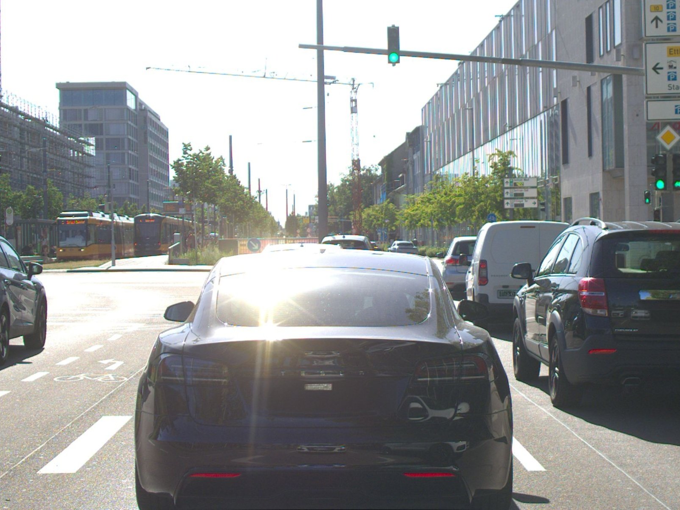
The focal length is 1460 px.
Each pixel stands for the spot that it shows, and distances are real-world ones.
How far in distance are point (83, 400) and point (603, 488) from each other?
6.17 m

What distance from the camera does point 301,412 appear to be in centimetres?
681

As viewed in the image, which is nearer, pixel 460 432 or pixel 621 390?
pixel 460 432

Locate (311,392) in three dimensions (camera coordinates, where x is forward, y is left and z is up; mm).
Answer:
(6772, 133, -634)

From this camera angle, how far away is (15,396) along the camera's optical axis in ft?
45.9

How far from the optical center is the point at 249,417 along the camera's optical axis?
6784mm

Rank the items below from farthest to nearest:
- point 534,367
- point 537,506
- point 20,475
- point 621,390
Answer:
point 534,367 > point 621,390 > point 20,475 > point 537,506

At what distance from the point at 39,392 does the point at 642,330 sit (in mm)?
5981

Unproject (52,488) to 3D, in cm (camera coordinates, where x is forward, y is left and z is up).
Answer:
(903, 178, -143)

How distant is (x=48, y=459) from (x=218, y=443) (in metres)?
3.76

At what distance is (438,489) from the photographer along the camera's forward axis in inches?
267

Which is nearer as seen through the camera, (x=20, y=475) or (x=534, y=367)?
(x=20, y=475)

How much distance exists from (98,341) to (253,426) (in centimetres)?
1462

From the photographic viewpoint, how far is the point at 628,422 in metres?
12.3

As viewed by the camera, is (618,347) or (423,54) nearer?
(618,347)

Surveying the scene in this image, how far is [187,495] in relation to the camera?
6.88 metres

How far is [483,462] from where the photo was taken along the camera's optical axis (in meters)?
6.86

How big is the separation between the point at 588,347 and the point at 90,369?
21.6 feet

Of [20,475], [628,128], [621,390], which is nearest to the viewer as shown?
[20,475]

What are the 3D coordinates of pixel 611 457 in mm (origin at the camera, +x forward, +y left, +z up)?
(10177, -1900, -1405)

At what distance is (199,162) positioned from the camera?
72951mm

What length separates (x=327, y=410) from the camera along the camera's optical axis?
6.81 meters

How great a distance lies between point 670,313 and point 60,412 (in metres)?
5.32
